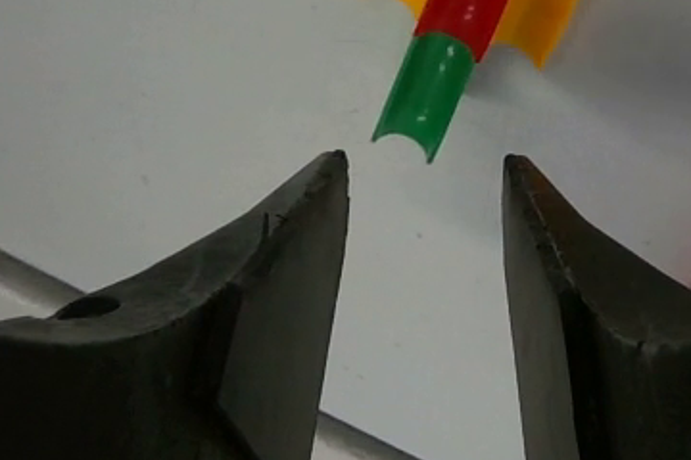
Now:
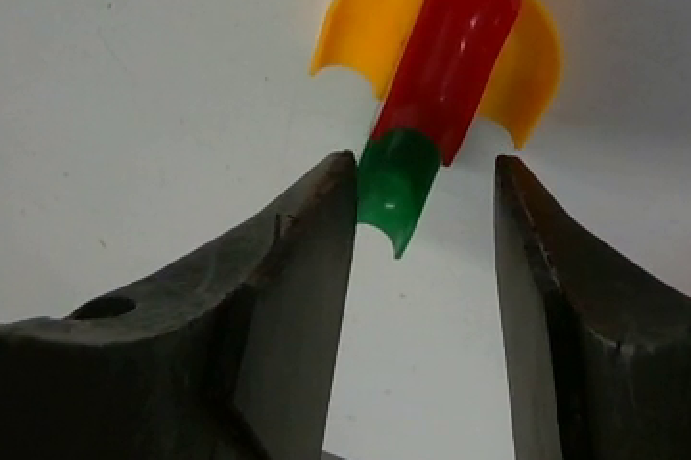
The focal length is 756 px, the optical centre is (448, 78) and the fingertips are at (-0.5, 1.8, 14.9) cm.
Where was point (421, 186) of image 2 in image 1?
[450, 99]
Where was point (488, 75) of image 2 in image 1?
out of view
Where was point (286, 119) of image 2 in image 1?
[330, 47]
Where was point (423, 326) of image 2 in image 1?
[434, 270]
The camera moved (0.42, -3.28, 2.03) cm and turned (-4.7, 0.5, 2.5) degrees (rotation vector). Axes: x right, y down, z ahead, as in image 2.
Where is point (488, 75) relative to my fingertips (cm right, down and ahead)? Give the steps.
In image 1: out of view, so can't triangulate
Depth by eye ≈ 14.3 cm
Right of the camera = (x - centre x) × depth / focal length = (488 - 448) × 14.3 / 756 = 0.8 cm
Down from the camera = (y - centre y) × depth / focal length = (75 - 78) × 14.3 / 756 = -0.1 cm
Offset = (right, down, depth) - fingertips = (0.8, -0.1, 14.3) - (-0.5, 1.8, 14.9) = (1.3, -1.9, -0.6) cm
Between the fingers? maybe
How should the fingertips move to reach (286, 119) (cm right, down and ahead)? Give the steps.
In image 1: (330, 47)
Lens distortion: small
With the camera's turn undone = (330, 47) rotated by (4.7, -0.5, -2.5) degrees = (320, -10)
Parallax in y = -10 - 119 = -129 px
Pixels from centre = -10 - 78 = -88 px
Depth = (focal length × move down - pixels from centre × move ahead) / parallax = (756 × (-3.28) - (-88) × 2.03) / (-129) = (-2479.68 - (-178.64)) / (-129) = -2301.04 / (-129) = 17.8 cm
Right of the camera = (x - centre x) × depth / focal length = (286 - 448) × 17.8 / 756 = -3.8 cm
Down from the camera = (y - centre y) × depth / focal length = (119 - 78) × 17.8 / 756 = 1.0 cm
Offset = (right, down, depth) - fingertips = (-3.8, 1.0, 17.8) - (-0.5, 1.8, 14.9) = (-3.3, -0.8, 2.9) cm
Between the fingers? no
